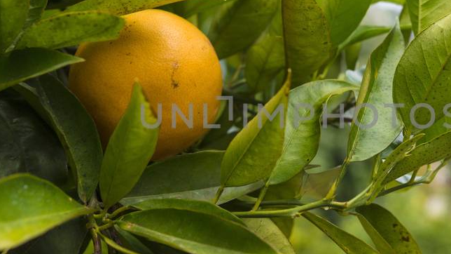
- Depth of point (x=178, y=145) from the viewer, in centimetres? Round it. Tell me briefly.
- The estimated depth of point (x=178, y=145) from the camera is 41 centimetres.
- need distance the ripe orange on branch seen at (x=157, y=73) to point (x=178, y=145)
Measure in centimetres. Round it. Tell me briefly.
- The ripe orange on branch seen at (x=157, y=73) and point (x=178, y=145) are 4 centimetres apart.
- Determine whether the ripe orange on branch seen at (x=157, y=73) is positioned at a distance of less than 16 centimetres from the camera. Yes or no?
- no
